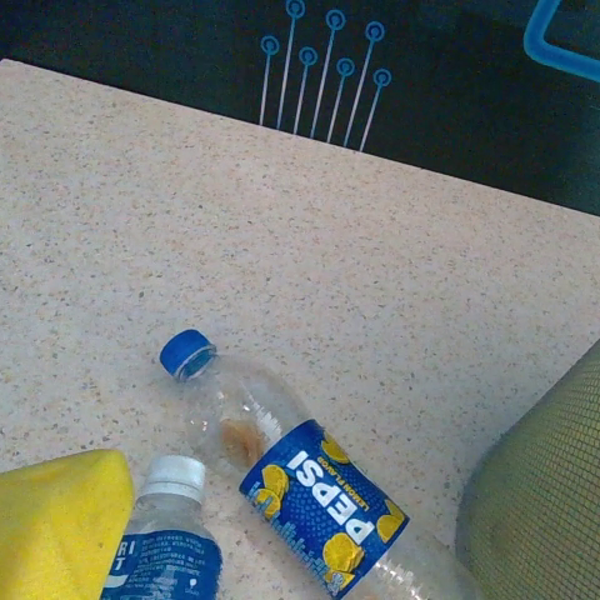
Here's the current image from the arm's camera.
Q1. In order to align with the white-capped bottle near x=169, y=538, should the arm translate left or right?
A1. Left.

Q2. What about the Pepsi bottle near x=319, y=494, within 10cm of the jaw tips? Yes or no?
A2. No.

Q3. Along the line the hand is pointing, how far ahead of the fingertips does the white-capped bottle near x=169, y=538 lie (centimetres)? Roughly is fine.
A3. 8cm.

Q4. For the hand to aim right at the white-capped bottle near x=169, y=538, up or down according to its camera?
A4. Down.

